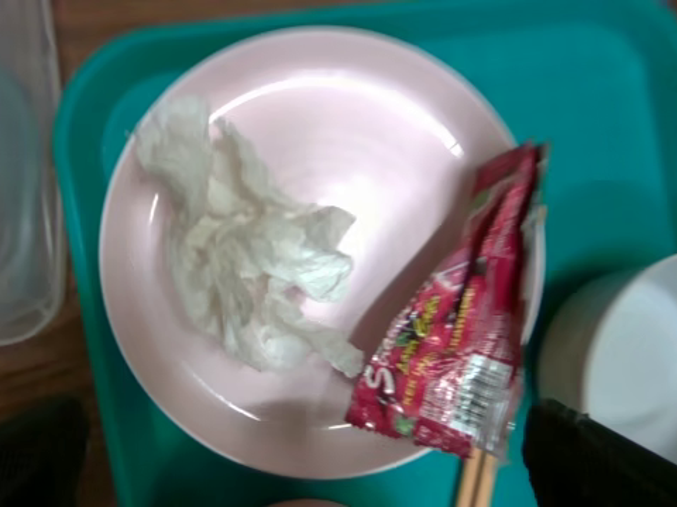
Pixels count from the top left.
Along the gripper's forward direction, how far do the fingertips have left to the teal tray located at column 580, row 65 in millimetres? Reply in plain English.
It's 172 millimeters.
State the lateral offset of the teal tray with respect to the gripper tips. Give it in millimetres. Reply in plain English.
It's 135 millimeters right.
